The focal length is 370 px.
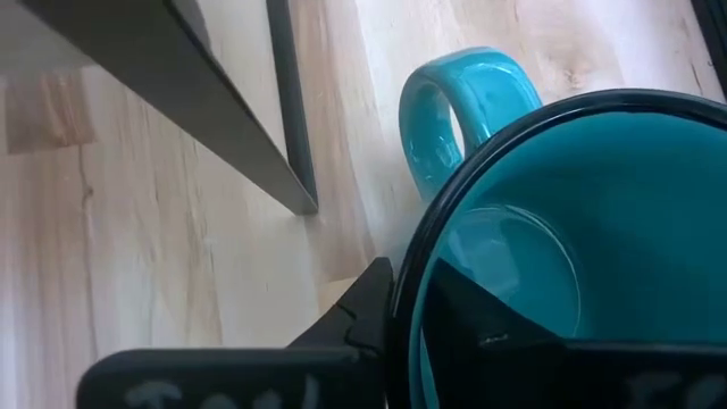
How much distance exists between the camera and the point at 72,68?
7.04 inches

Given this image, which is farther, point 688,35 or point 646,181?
point 688,35

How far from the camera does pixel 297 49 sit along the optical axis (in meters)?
0.19

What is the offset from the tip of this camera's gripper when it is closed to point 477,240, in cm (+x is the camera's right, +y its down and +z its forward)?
(3.0, -0.6, 2.3)

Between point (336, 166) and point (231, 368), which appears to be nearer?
point (231, 368)

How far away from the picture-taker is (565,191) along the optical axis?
11.8cm

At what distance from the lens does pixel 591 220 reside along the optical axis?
121 mm

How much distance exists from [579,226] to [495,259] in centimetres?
3.0

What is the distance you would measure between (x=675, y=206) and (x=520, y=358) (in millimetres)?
87

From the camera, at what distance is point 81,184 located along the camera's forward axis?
0.558 ft

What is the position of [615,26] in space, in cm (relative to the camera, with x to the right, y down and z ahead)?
(13.4, -9.6, 19.5)

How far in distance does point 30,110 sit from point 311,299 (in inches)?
6.40

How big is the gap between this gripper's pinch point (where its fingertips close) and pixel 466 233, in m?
0.04

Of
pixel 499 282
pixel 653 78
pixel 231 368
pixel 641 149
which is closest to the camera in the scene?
pixel 231 368

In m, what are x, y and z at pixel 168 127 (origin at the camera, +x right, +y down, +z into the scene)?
(-0.094, -0.037, 0.176)

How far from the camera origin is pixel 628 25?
0.20 metres

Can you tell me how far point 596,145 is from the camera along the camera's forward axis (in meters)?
0.10

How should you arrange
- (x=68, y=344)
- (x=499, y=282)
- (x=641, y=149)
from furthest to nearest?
(x=68, y=344) > (x=499, y=282) > (x=641, y=149)

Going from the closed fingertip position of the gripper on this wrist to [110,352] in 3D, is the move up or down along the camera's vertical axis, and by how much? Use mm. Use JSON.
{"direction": "down", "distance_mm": 46}

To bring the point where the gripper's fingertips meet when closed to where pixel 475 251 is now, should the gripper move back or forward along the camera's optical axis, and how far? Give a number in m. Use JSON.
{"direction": "forward", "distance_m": 0.023}

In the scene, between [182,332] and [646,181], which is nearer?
[646,181]

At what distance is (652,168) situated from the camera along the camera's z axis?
9.9 cm

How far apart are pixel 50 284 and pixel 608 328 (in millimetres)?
227

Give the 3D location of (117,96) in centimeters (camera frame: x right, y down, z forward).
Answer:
(-12.0, -5.3, 17.8)

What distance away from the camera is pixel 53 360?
157 millimetres

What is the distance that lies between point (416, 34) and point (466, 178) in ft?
0.45

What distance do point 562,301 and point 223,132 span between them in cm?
12.8
